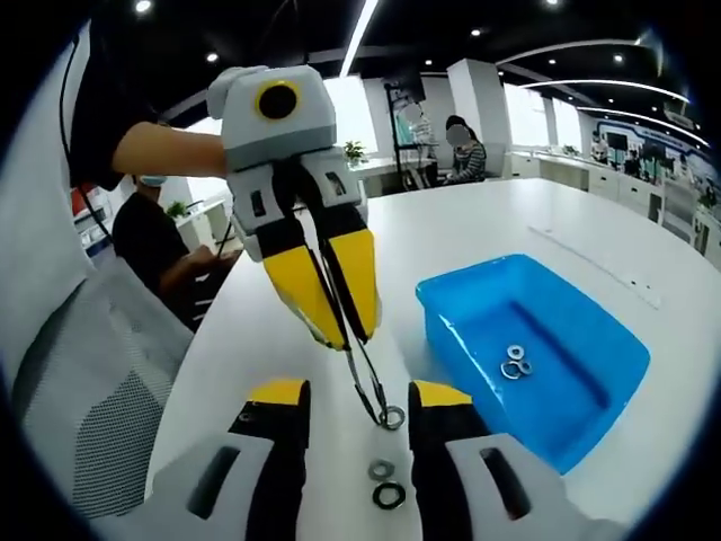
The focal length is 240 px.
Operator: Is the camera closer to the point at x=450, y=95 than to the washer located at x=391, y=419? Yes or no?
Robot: No.
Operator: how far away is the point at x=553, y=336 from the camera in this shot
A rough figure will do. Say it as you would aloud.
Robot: One hundred fifty-three millimetres.
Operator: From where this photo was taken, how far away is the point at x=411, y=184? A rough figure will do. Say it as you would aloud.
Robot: Two thousand two hundred thirty-six millimetres.
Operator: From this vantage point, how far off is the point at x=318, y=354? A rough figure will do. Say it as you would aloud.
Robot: Two hundred seven millimetres.
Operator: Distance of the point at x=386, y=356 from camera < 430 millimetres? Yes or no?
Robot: Yes.
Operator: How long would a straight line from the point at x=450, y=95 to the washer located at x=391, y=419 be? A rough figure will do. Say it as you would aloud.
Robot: Five thousand two hundred forty millimetres.
